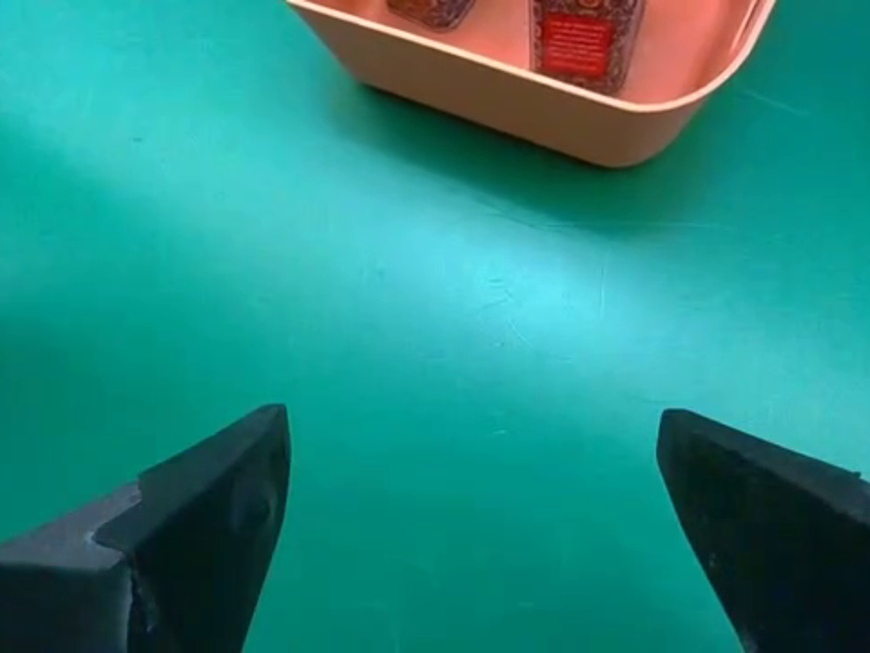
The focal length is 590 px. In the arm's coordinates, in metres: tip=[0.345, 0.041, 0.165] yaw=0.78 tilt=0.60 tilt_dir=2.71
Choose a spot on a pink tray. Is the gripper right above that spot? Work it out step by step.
Pink tray: at (459, 71)
Spot straight below the gripper: (528, 440)
Offset right in the picture ≈ -0.020 m
Offset up in the picture ≈ 0.153 m
Picture right, in the arm's axes = (cos(yaw), sin(yaw)) = (cos(0.78), sin(0.78)) = (0.711, 0.703)
Picture up, in the arm's axes = (-sin(yaw), cos(yaw)) = (-0.703, 0.711)
Move = offset right * picture right + offset up * picture up = -0.020 * (0.711, 0.703) + 0.153 * (-0.703, 0.711) = (-0.122, 0.095) m
New position = tip + move = (0.345, 0.041) + (-0.122, 0.095) = (0.223, 0.136) m
Length of the move = sqrt((-0.122)^2 + 0.095^2) = 0.155 m
Lined up (within 0.02 m)? 0.155 >= 0.02, so no
